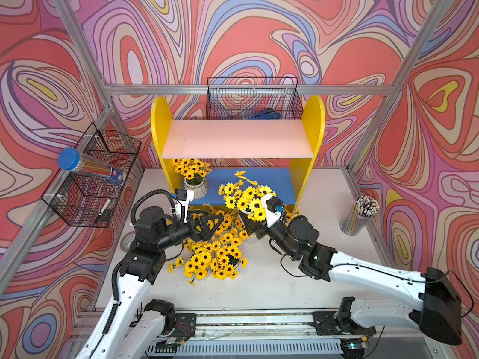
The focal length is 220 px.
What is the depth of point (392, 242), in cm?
95.0
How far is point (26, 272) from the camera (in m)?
0.582
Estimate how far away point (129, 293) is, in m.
0.459
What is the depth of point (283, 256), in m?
0.570
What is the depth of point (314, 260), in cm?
55.6
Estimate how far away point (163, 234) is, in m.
0.549
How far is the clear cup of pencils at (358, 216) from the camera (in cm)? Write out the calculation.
Opposite edges: (342, 234), (373, 197)
True span ≈ 20.9 cm
Span in the image = sqrt((373 - 342)^2 + (234 - 197)^2) = 48 px
Depth = focal length * true span / span in the image = 220 * 20.9 / 48 = 95.8 cm
